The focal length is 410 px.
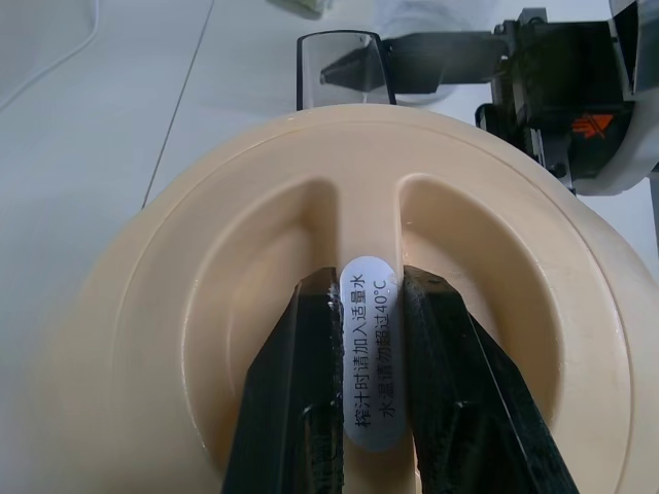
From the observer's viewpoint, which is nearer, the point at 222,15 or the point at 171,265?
the point at 171,265

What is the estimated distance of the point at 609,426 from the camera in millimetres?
83

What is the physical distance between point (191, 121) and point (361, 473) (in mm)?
301

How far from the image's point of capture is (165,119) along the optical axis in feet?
1.040

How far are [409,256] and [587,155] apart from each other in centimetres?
9.2

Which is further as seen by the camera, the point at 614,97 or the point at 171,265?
the point at 614,97

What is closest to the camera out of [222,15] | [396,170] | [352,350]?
[352,350]

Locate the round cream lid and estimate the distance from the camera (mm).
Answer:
(206, 339), 98 mm

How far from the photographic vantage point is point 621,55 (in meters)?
0.135

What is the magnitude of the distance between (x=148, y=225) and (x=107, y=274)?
1.5 cm

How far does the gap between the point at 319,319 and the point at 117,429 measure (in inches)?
1.99

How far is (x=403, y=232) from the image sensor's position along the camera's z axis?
11.8 centimetres

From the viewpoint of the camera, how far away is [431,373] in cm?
6.7

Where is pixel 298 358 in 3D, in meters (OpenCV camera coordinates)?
(-0.005, 0.017, 0.065)

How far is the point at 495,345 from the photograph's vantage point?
0.068 m

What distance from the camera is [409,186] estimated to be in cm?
11.0

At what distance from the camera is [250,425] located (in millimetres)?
58

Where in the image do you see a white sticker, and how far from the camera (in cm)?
(368, 356), 8.4 cm

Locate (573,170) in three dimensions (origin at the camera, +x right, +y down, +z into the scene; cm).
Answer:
(9.5, -3.1, 15.7)
